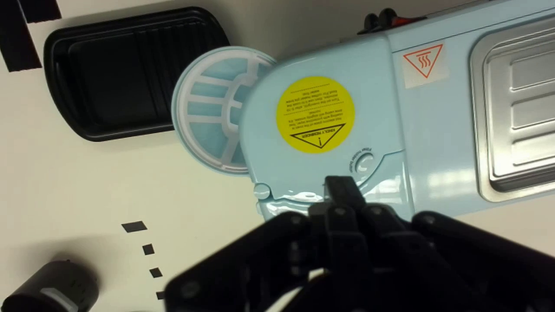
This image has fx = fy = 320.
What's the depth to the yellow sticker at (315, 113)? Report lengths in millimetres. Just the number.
264
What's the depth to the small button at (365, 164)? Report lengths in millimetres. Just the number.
276
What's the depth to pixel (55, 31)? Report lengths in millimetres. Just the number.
422
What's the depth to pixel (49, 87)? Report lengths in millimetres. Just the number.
443
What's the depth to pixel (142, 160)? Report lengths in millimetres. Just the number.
503
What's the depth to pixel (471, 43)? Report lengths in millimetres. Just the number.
248
